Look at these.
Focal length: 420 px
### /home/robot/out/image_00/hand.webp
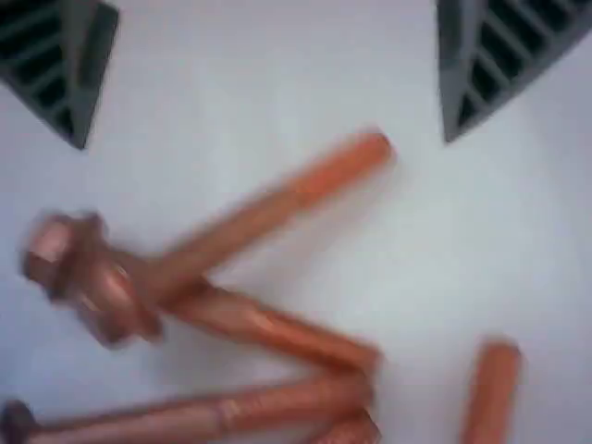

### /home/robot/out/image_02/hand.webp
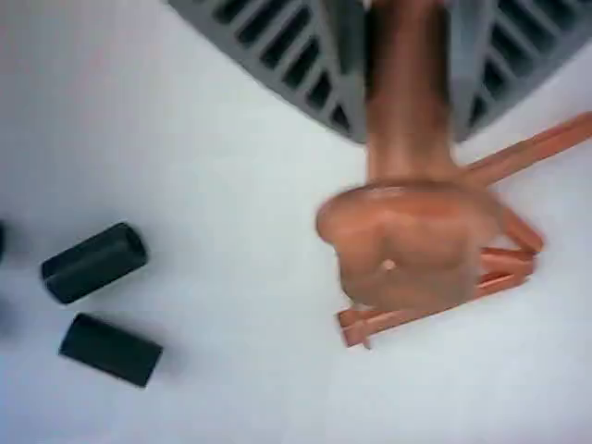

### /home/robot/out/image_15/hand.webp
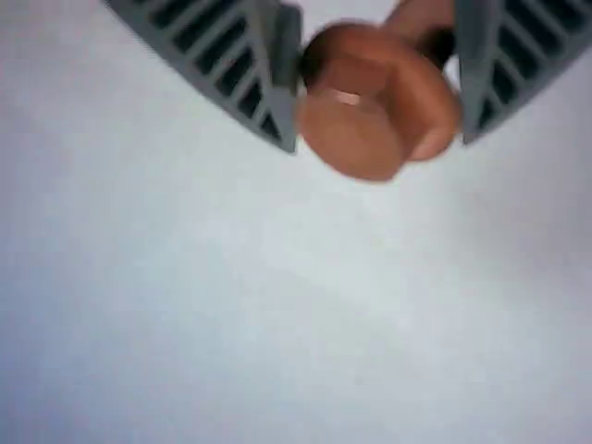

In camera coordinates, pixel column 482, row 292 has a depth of 8 inches.
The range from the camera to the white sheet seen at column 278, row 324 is 8 inches.
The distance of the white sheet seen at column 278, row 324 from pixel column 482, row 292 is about 4 inches.
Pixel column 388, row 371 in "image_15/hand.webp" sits 8 inches from the camera.
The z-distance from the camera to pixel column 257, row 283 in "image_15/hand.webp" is 7 inches.
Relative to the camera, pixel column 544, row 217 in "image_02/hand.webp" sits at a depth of 12 inches.
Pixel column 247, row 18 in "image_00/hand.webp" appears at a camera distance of 7 inches.
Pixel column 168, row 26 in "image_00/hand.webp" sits 7 inches from the camera.
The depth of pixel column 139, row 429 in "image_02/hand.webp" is 11 inches.
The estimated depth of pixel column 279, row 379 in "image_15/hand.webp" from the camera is 8 inches.
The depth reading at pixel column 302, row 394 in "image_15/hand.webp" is 9 inches.
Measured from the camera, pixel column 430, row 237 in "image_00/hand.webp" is 8 inches away.
